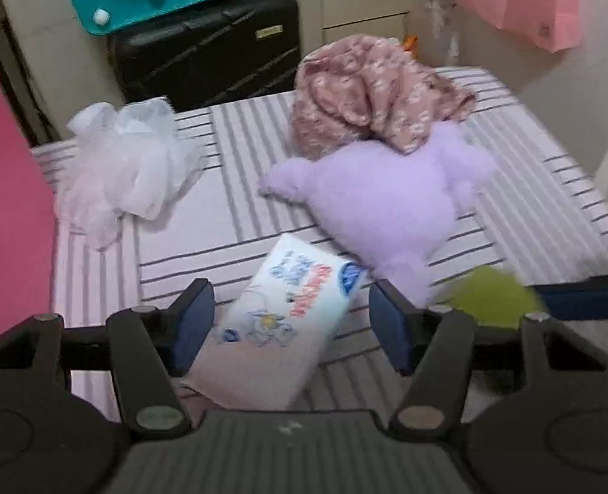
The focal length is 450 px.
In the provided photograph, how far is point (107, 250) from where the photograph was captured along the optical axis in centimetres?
22.2

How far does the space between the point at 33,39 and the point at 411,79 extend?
33.73 inches

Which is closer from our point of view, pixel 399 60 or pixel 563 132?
pixel 399 60

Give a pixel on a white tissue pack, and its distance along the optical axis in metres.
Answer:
(283, 324), 0.176 metres

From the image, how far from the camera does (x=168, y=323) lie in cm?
10.8

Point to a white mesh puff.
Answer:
(130, 159)

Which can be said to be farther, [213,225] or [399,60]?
[213,225]

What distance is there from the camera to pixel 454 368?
0.078 m

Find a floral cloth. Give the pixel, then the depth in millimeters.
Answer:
(366, 95), 203 millimeters

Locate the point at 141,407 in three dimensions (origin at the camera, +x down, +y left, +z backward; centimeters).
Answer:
(2.6, 2.5, -6.4)

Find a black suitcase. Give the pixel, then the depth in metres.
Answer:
(211, 45), 0.680 metres

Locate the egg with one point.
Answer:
(491,296)

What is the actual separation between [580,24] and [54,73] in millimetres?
1054

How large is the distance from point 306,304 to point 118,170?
0.374ft

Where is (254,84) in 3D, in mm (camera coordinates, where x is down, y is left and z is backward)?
(-296, 89, -778)

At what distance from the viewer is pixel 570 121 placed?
75.7 cm

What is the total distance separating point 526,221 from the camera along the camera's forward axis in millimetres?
226

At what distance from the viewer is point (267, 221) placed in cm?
23.2

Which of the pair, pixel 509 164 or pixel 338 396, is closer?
pixel 338 396

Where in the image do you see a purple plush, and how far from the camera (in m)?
(391,191), 0.199 m

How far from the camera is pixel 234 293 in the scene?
0.208m

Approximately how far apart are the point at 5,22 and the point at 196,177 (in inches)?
40.57

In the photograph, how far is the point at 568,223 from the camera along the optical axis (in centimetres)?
22.4
